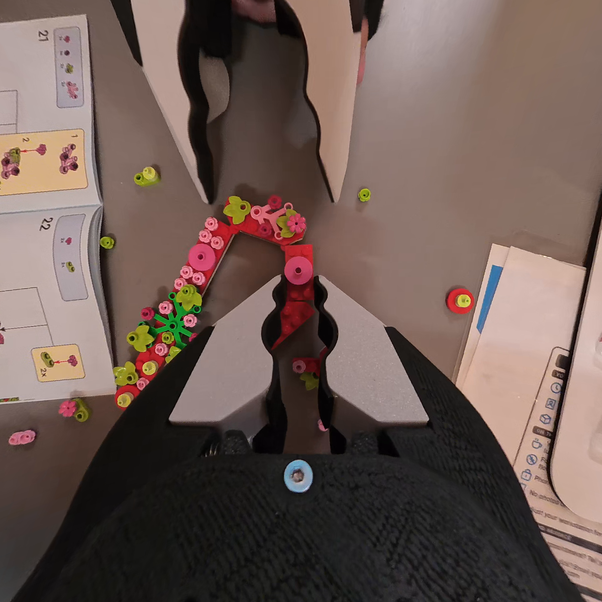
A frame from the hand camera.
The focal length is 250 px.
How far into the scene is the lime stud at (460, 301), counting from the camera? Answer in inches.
Maybe 6.2 inches.
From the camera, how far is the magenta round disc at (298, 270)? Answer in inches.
It's 5.6 inches away.
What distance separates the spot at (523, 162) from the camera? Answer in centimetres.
16.2 centimetres, roughly.
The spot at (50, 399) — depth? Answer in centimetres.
About 16.6 centimetres from the camera.
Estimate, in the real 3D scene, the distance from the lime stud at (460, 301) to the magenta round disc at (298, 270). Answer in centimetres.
That's roughly 10.3 centimetres.
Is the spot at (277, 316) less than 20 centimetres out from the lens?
Yes
